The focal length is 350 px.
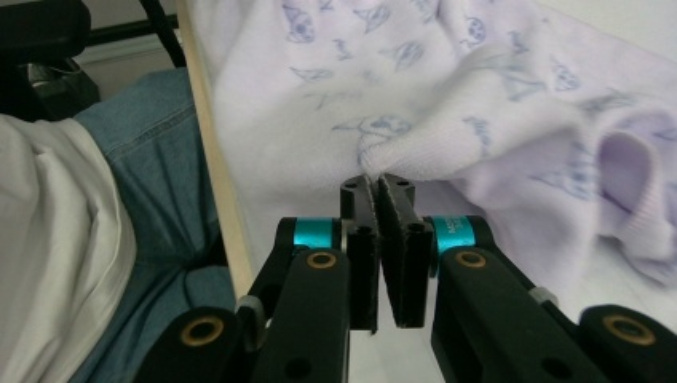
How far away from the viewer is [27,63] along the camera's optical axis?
37.5 centimetres

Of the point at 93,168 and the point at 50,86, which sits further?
the point at 50,86

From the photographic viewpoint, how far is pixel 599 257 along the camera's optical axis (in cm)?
19.6

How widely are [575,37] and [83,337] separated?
0.454 metres

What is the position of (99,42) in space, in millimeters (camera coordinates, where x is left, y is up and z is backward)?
(849, 531, -1228)

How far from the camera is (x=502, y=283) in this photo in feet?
0.208

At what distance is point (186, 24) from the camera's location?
0.326m

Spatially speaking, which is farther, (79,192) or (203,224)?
(203,224)

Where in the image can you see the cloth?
(447,96)

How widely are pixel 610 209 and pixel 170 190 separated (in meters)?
0.369

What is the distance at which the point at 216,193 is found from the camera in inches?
8.90

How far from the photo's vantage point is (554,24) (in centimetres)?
30.1

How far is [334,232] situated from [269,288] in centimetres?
2.3

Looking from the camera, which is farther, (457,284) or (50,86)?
(50,86)

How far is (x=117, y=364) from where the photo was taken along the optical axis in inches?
10.09

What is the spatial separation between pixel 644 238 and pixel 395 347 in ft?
0.496

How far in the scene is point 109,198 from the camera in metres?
0.303

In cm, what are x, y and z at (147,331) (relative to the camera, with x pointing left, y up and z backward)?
(15.3, -11.3, -27.8)
